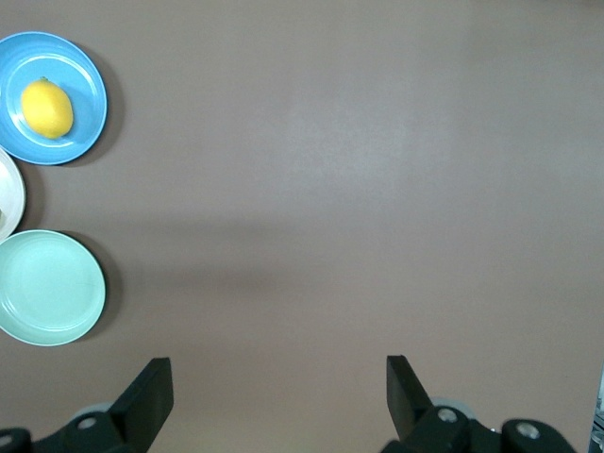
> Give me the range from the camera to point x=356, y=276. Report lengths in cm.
I'd say 64.1 centimeters.
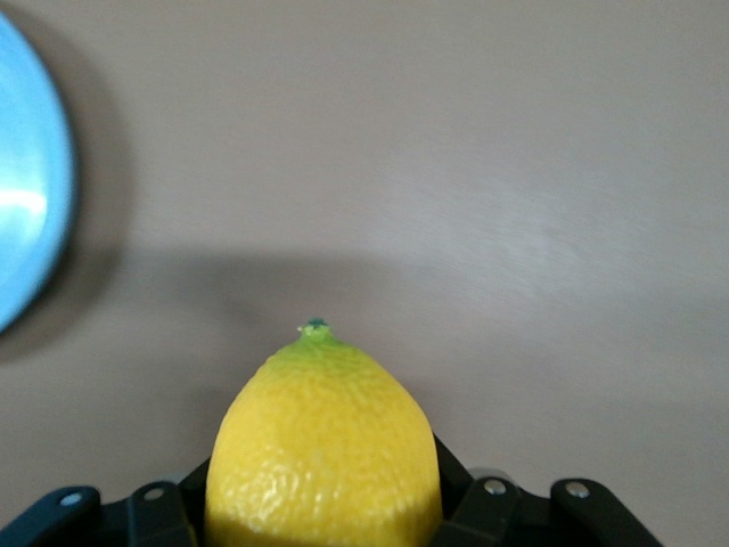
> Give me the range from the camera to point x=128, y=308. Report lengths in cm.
I'd say 23.6 centimeters.
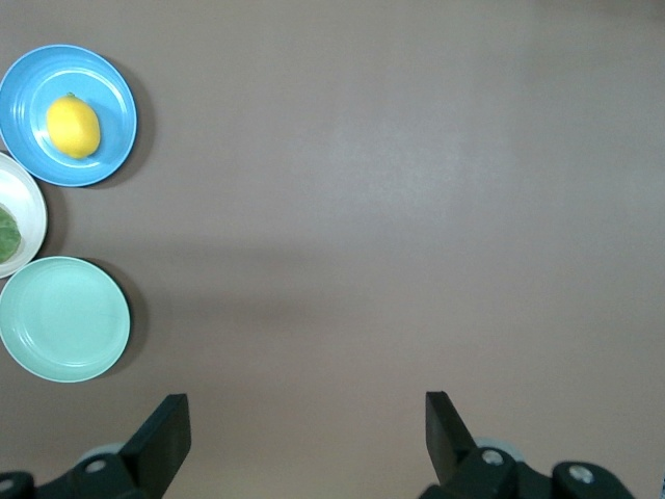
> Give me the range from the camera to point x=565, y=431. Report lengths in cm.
I'd say 67.5 centimeters.
